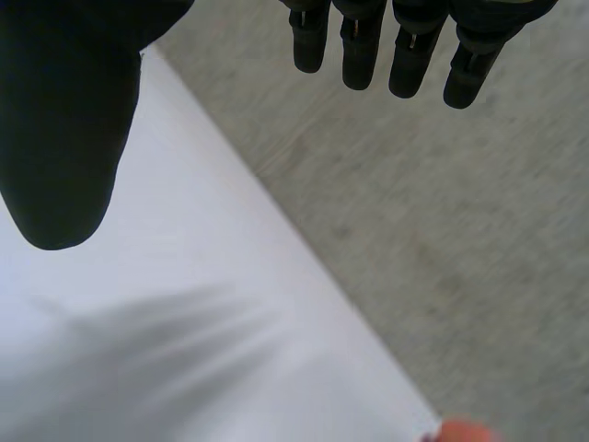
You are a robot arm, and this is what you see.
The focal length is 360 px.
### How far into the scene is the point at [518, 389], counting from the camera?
Maybe 557 mm.

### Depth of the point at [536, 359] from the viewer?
550 mm from the camera.

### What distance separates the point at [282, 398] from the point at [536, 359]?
~454 mm

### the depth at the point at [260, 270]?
That's 457 mm.

